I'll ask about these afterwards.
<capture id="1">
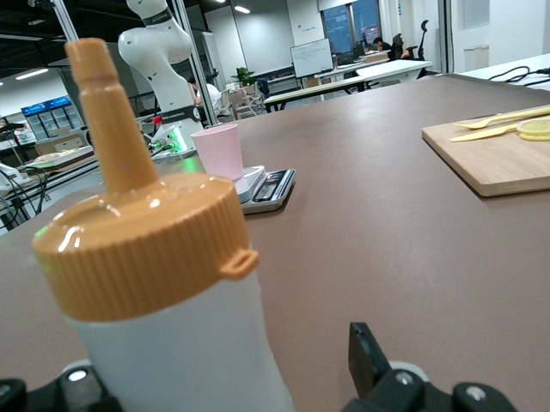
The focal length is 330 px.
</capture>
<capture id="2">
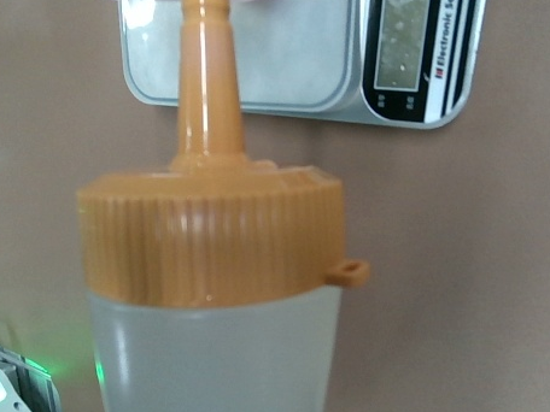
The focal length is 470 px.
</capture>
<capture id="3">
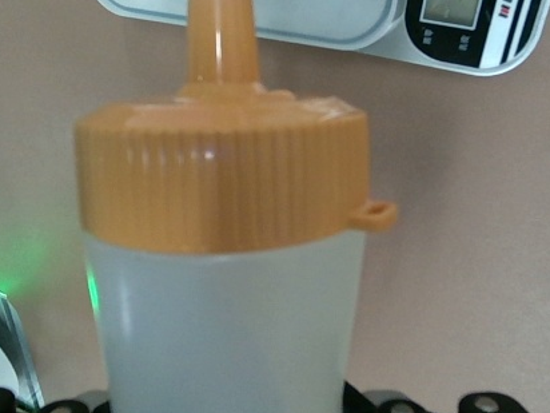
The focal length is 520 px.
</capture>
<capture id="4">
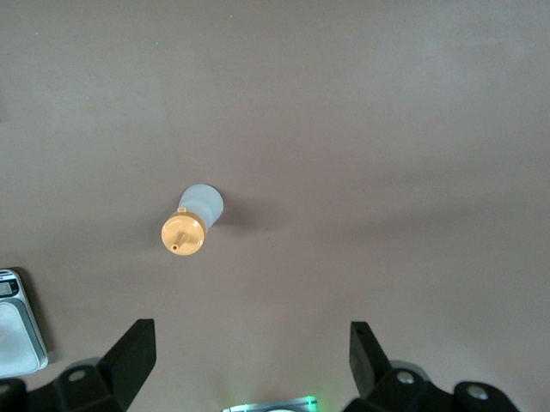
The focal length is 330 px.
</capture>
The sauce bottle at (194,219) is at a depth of 41.4 centimeters.
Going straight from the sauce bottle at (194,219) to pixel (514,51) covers 54.7 centimeters.
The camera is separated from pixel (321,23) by 49.5 centimeters.
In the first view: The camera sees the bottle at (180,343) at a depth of 8.6 centimeters.
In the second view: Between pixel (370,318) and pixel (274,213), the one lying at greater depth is pixel (370,318).
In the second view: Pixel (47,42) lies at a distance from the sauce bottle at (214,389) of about 35.6 centimeters.
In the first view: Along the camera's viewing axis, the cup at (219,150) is 50.9 centimeters out.
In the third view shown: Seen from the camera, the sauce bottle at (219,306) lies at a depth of 10.2 centimeters.
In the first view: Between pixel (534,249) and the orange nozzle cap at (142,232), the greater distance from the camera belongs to pixel (534,249).
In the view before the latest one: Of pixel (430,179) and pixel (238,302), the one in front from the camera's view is pixel (238,302).
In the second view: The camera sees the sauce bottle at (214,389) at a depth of 9.9 centimeters.
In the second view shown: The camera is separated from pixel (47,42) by 36.8 centimeters.
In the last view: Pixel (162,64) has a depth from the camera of 50.3 centimeters.
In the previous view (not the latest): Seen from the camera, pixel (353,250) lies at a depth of 22.5 centimeters.
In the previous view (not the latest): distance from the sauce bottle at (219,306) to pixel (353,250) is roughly 13.1 centimeters
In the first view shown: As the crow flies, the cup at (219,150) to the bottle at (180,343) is 44.5 centimeters.
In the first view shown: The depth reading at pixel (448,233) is 32.4 centimeters.
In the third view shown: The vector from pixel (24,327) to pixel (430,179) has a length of 43.1 centimeters.
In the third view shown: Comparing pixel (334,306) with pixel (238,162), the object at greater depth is pixel (334,306).
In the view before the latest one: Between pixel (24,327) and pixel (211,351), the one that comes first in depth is pixel (211,351).
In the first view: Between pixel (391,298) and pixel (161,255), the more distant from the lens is pixel (391,298).
